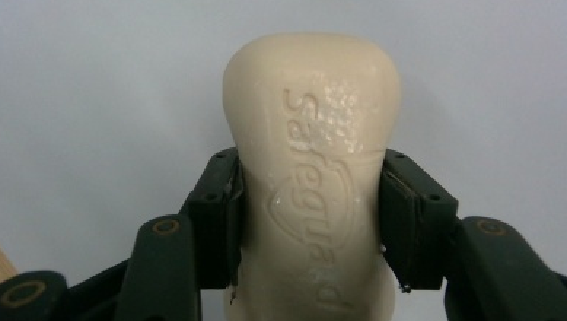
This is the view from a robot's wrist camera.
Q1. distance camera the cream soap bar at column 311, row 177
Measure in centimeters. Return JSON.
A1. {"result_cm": 7.6}

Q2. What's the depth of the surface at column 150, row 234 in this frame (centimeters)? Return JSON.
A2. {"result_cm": 6.5}

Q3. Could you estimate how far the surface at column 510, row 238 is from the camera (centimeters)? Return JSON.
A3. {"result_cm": 6.4}

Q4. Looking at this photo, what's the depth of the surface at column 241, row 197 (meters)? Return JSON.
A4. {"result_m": 0.082}

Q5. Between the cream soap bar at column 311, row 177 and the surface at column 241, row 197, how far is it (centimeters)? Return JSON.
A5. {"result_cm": 1.9}

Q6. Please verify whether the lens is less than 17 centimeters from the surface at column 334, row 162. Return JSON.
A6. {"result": true}

